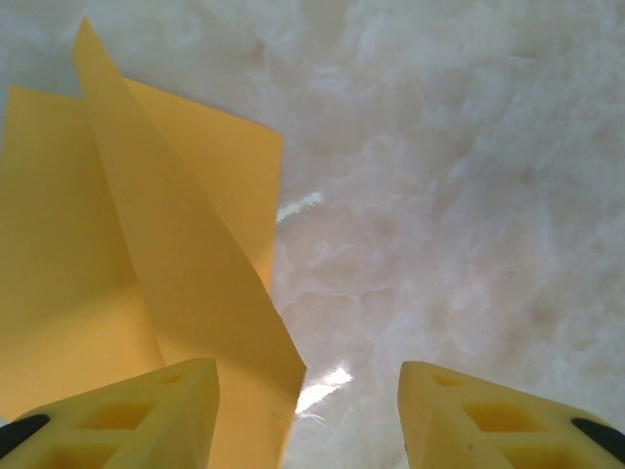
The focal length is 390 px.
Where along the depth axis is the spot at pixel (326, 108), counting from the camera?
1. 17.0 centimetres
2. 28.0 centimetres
1. 17.0 centimetres
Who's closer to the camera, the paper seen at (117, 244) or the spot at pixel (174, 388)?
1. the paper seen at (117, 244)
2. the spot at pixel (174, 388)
2. the spot at pixel (174, 388)
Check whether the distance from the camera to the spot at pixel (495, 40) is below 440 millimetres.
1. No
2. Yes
2. Yes
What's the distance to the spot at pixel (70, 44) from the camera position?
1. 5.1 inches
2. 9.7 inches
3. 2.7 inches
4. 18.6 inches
1. 5.1 inches
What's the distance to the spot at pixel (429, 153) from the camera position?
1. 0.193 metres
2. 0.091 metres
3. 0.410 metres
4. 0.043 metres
1. 0.193 metres
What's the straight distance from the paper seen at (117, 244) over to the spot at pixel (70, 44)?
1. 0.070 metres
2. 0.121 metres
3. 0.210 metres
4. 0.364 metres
1. 0.070 metres
